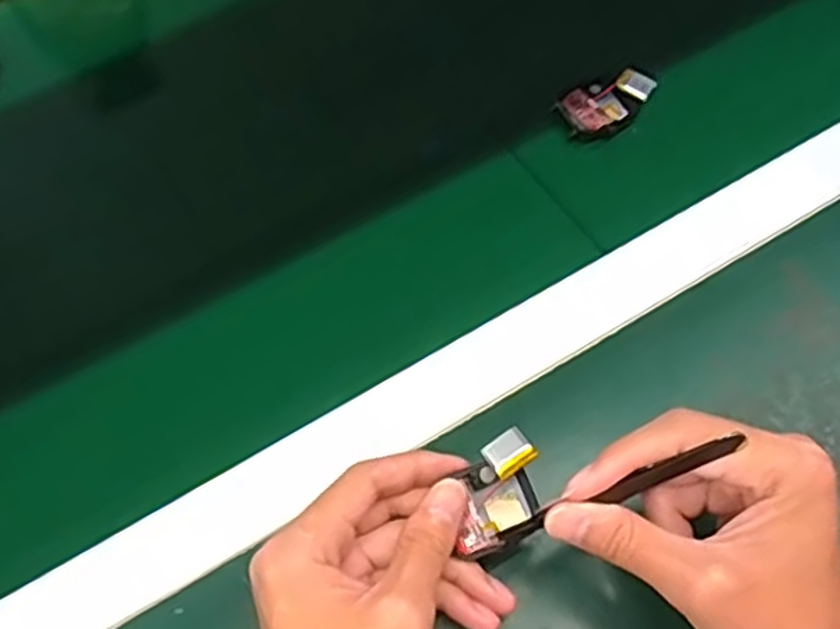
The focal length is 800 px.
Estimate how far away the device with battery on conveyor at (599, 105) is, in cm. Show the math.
Opposite edges: (558, 117), (657, 82)
True size ≈ 6.4 cm
Apparent size = √((657 − 558)² + (117 − 82)²) = 105 px
Depth = focal length × true size / apparent size = 800 × 6.4 / 105 = 48.8 cm
